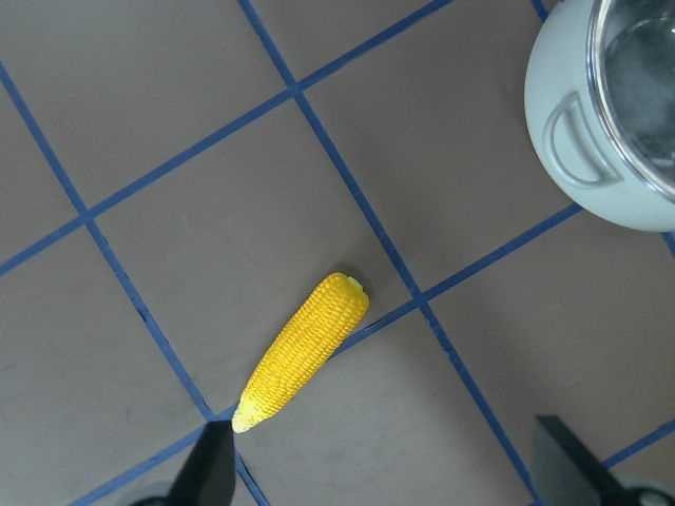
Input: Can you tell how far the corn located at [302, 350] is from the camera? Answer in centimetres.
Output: 43.7
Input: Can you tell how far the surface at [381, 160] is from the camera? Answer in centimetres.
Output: 47.4
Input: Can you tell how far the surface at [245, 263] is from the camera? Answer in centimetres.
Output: 47.9
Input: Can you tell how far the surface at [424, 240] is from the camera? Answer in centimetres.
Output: 47.6
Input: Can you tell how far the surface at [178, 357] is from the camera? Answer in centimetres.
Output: 48.3
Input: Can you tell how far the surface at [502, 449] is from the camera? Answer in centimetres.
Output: 48.3
